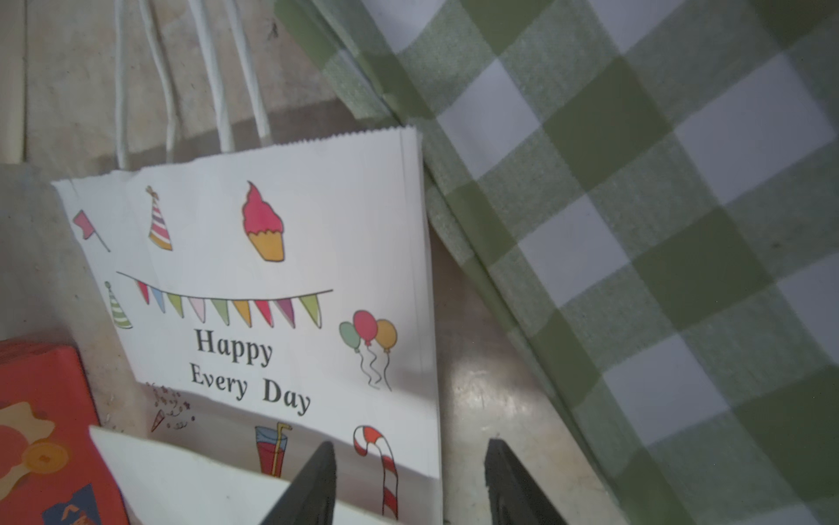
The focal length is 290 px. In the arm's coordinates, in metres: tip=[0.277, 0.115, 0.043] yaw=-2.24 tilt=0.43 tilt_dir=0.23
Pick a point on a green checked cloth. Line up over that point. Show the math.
Green checked cloth: pixel (636, 228)
Where the gripper would land: (435, 406)
Error right in the picture ≈ 0.058 m
Error up in the picture ≈ 0.066 m
Picture right, in the arm's axes = (cos(yaw), sin(yaw)) = (cos(-2.24), sin(-2.24)) = (-0.620, -0.784)
Picture up, in the arm's axes = (-sin(yaw), cos(yaw)) = (0.784, -0.620)
Move = error right · picture right + error up · picture up = 0.058 · (-0.620, -0.784) + 0.066 · (0.784, -0.620) = (0.016, -0.086) m
New position = tip + move = (0.277, 0.115) + (0.016, -0.086) = (0.293, 0.029) m
Length of the move = √(0.016² + (-0.086)²) = 0.087 m
Lined up before the move (within 0.02 m)? 0.087 ≥ 0.02, so no
